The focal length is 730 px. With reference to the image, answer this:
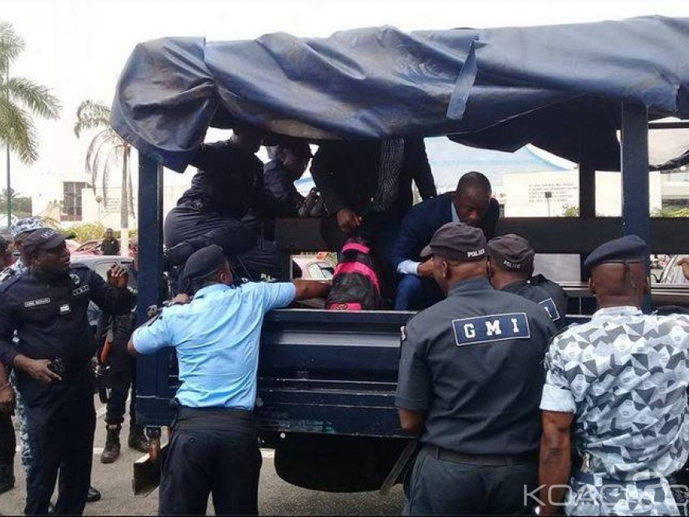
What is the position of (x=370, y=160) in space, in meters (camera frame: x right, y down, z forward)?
(0.15, -0.57, 4.20)

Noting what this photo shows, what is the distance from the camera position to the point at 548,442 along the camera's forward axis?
2315 mm

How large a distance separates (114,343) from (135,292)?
0.66 meters

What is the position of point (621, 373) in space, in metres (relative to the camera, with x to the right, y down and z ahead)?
(0.86, 0.36, 2.24)

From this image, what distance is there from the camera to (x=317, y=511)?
461cm

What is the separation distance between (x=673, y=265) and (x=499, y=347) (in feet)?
17.5

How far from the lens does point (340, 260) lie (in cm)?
382

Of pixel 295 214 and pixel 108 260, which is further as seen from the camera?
pixel 108 260

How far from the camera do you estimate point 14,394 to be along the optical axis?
4.59 meters

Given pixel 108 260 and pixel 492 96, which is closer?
pixel 492 96

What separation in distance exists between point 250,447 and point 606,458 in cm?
152

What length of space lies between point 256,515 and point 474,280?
1.53 m

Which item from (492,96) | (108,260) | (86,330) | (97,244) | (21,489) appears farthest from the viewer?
(97,244)

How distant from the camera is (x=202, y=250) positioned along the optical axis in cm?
334

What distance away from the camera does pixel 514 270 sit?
120 inches

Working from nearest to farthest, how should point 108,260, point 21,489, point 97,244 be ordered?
1. point 21,489
2. point 108,260
3. point 97,244

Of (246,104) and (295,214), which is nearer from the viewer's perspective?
(246,104)

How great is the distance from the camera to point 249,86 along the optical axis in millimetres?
3157

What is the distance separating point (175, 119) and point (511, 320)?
1.77 metres

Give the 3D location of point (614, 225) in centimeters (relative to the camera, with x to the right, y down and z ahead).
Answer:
(166, -20, 442)

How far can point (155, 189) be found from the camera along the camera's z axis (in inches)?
134

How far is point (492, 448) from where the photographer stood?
2.41m

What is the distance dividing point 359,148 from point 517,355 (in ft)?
6.87
